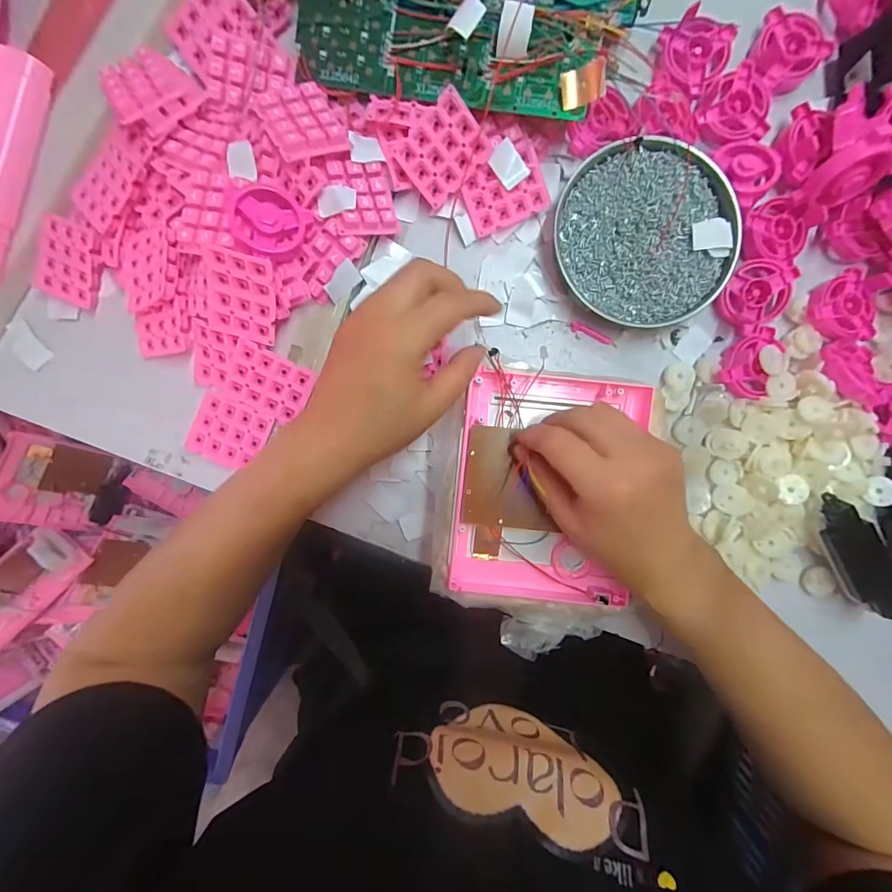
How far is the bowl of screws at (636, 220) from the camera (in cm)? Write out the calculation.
Edges: (648, 135), (647, 330)
Physical size ≈ 14.9 cm
Size in the image = √((648 − 647)² + (330 − 135)²) = 195 px
Focal length ≈ 420 px
Depth = focal length × physical size ÷ size in the image = 420 × 14.9 ÷ 195 = 32.1 cm
